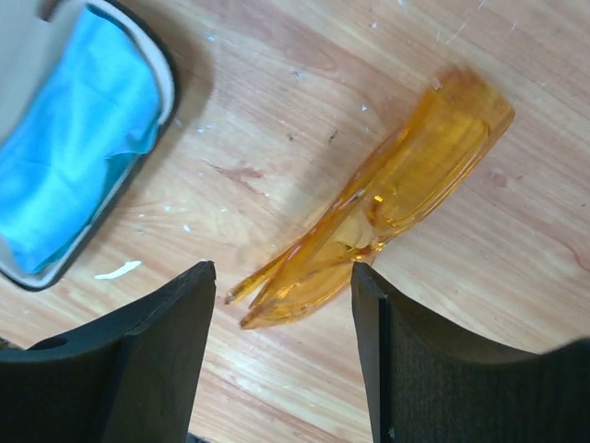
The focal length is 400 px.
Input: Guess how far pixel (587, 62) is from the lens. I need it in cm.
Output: ~14.1 centimetres
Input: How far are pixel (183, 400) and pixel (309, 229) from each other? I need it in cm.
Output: ~10.3 centimetres
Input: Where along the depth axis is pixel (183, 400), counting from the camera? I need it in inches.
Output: ~4.3 inches
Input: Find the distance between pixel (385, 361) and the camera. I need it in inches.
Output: ~3.6 inches
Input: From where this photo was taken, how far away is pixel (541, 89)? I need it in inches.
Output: ~5.8 inches
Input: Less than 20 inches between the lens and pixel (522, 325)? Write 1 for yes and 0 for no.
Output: 1
